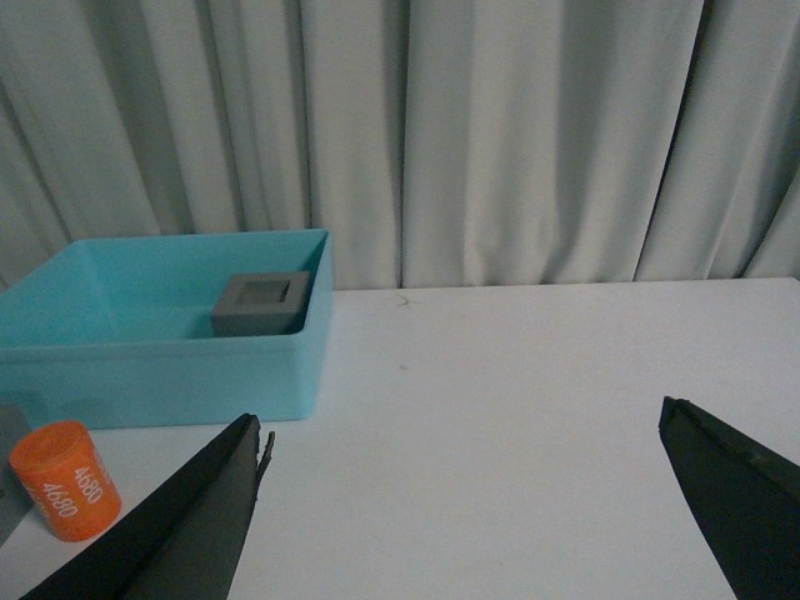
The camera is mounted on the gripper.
The along-axis distance from the fingertips to the orange cylinder works out to 16.2 cm.
Only counting the approach direction, the square-recess cube @ (259, 303) is forward of the fingertip plane by 36.4 cm.
In the tool frame, the orange cylinder's up/down displacement from the approach line is 19.3 cm down.
Measured sideways from the fingers, the position of the square-recess cube @ (259, 303) is 15.3 cm left.
